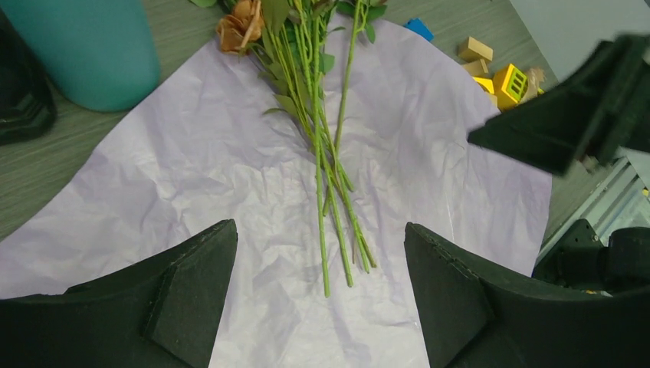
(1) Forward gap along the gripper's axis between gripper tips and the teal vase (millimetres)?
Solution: 158
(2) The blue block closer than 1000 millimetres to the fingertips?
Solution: yes
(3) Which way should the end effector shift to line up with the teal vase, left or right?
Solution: left
